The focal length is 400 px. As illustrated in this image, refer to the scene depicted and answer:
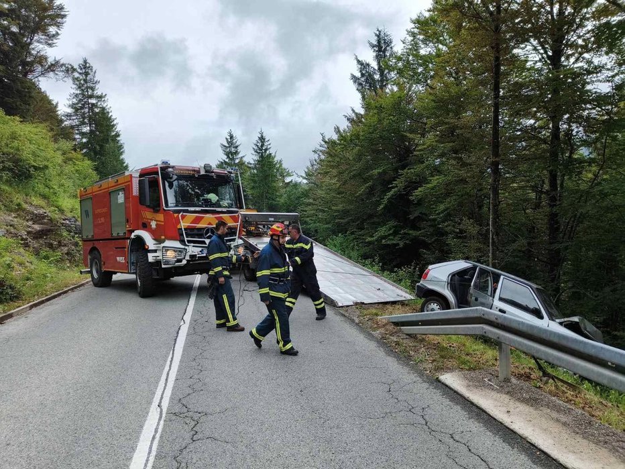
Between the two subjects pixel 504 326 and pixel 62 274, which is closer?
pixel 504 326

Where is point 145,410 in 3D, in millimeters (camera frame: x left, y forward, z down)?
(1647, 3959, 1737)

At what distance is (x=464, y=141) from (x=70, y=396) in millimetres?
12734

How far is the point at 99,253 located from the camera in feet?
42.1

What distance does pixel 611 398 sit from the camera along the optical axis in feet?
17.1

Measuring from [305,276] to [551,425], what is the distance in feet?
16.9

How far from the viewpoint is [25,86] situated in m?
24.9

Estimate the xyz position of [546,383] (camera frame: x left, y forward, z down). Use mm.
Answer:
(-2647, 4523, 1681)

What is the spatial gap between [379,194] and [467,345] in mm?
14531

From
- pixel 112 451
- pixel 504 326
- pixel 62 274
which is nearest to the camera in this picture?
pixel 112 451

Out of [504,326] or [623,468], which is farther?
[504,326]

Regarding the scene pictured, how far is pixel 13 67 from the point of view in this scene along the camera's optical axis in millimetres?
25578

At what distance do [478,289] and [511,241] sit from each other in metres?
6.16

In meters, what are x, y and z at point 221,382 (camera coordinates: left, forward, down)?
(1.06, 4.68, 1.72)

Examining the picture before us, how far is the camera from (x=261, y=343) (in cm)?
611

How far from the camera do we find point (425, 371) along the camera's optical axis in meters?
5.01

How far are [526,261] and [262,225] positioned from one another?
8.70m

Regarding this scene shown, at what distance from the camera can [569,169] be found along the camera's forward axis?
10.8 m

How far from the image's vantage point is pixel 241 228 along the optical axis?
11.8 metres

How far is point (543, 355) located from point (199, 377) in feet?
12.2

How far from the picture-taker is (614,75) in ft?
31.5

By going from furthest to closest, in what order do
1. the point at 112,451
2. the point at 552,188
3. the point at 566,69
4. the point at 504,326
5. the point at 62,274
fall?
1. the point at 62,274
2. the point at 552,188
3. the point at 566,69
4. the point at 504,326
5. the point at 112,451

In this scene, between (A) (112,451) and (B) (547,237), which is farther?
(B) (547,237)
